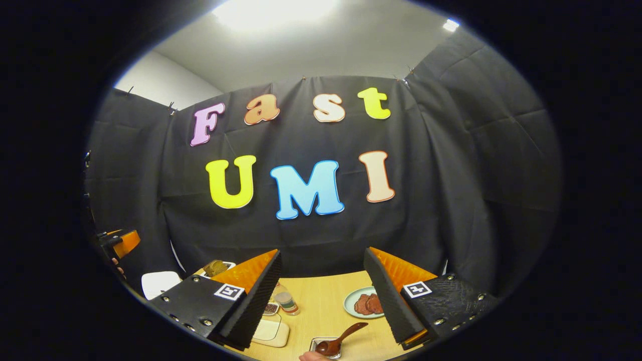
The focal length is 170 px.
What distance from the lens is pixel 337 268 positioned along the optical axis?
0.774 metres

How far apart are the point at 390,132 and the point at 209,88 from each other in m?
2.666

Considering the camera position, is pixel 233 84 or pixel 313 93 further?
pixel 233 84

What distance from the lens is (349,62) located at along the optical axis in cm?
172.8

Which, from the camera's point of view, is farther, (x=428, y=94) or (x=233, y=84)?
(x=233, y=84)

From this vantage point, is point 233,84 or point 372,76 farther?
point 233,84

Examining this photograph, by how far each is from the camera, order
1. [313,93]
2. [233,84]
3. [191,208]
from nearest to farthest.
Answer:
1. [191,208]
2. [313,93]
3. [233,84]

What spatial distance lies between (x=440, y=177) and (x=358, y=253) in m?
0.671

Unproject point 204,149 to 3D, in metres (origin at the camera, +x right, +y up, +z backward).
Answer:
(-0.747, 0.244, -0.806)

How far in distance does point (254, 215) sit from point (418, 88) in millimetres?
1530

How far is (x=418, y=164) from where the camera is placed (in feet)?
2.772

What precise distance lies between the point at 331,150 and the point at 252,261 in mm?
819

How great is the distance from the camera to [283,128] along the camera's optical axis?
0.886 metres

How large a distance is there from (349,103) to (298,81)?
428mm

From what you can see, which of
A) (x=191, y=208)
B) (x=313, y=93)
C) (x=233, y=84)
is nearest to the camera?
(x=191, y=208)

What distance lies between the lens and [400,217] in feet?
2.687

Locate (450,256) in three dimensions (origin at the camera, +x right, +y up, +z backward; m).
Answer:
(0.697, -0.460, -0.599)

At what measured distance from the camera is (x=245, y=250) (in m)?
0.779

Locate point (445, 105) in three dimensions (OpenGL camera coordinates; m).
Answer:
(0.777, 0.564, -0.701)

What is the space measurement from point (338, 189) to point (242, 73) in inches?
94.90

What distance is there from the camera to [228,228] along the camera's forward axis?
2.577 ft

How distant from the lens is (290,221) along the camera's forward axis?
80.8 cm

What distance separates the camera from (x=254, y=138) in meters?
0.860
